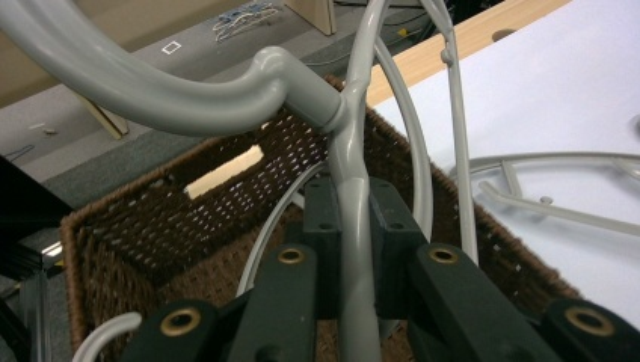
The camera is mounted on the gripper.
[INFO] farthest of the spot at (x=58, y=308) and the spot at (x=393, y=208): spot at (x=58, y=308)
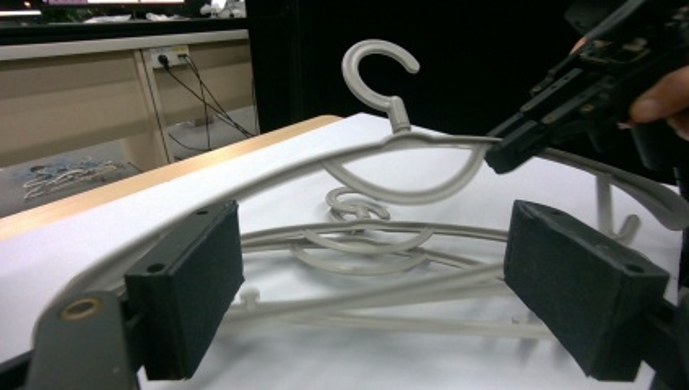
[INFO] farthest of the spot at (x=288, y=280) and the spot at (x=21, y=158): spot at (x=21, y=158)
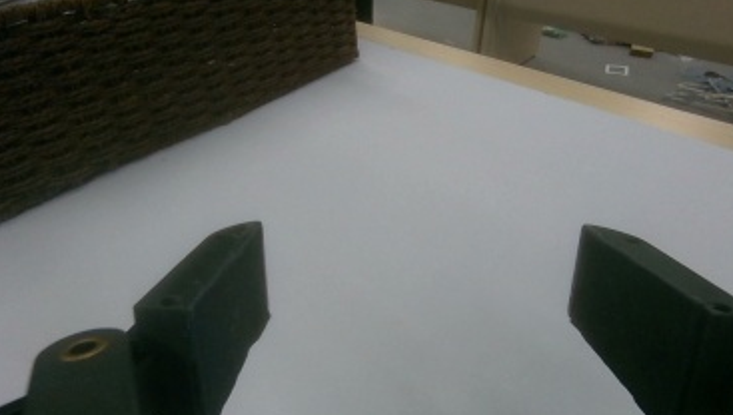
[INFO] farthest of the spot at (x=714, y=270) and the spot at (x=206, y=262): spot at (x=714, y=270)
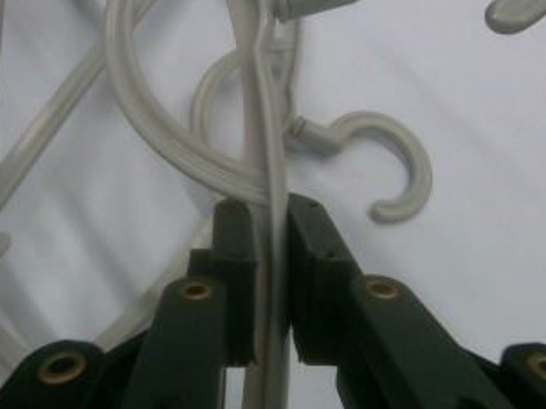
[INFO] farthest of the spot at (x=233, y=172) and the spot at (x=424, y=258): spot at (x=424, y=258)
